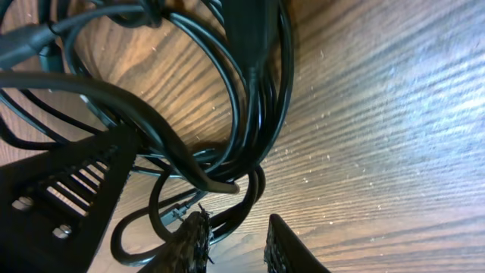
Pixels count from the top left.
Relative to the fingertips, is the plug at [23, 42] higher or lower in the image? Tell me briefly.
In the image, the plug at [23, 42] appears higher than the fingertips.
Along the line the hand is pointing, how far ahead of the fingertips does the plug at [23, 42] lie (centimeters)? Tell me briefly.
4.6 cm.
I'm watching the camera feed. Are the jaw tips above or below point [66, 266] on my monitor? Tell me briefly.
In the photo, the jaw tips are above point [66, 266].
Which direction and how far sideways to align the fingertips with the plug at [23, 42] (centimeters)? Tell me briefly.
From here, 10.0 cm left.
